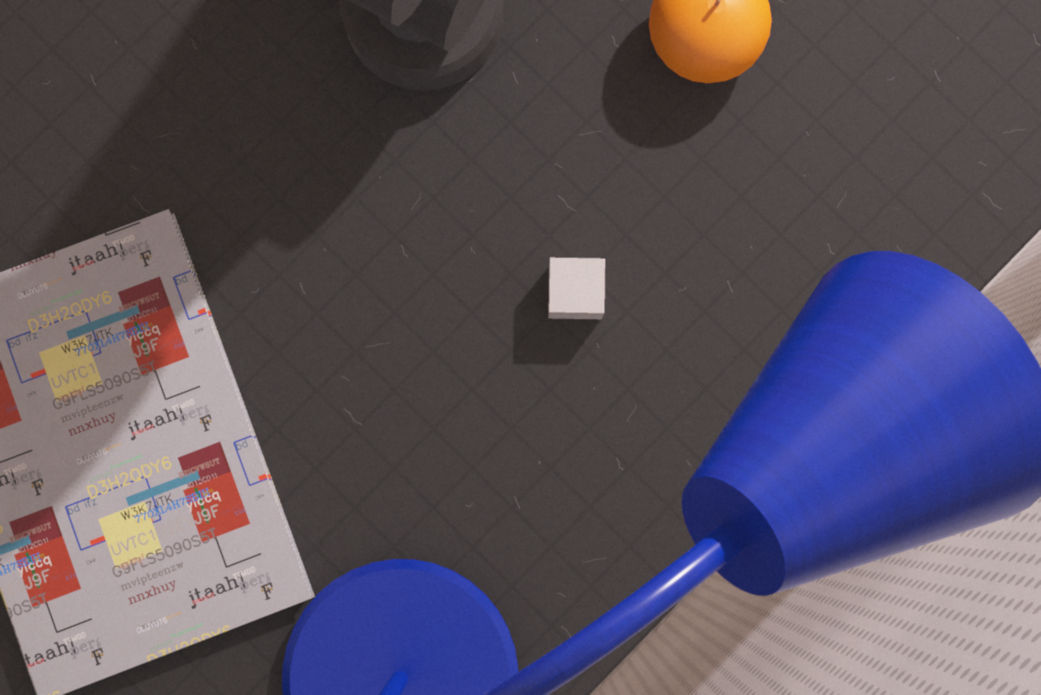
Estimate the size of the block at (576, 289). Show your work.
Physical size ≈ 3.4 cm
Edges: (576, 318), (577, 258)
Size in pixels = √((577 - 576)² + (318 - 258)²) = 60 px
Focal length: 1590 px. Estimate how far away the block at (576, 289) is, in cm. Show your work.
Distance = focal length × physical size / size in pixels = 1590 × 3.4 / 60 = 90.1 cm
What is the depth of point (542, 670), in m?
0.428
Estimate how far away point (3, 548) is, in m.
0.884
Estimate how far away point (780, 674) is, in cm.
100.6
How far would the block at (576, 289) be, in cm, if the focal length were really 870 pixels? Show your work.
Distance = focal length × physical size / size in pixels = 870 × 3.4 / 60 = 49.3 cm
